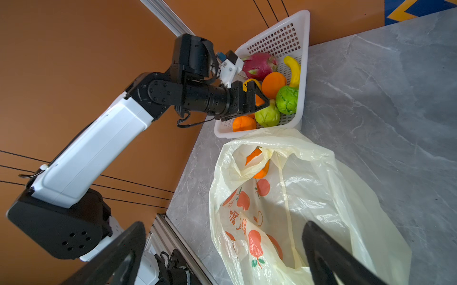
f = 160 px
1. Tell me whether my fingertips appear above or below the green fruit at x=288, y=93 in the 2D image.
Below
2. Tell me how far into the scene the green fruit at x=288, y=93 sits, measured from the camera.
416 mm
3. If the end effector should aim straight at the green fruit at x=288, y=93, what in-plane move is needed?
Right 164 mm and up 2 mm
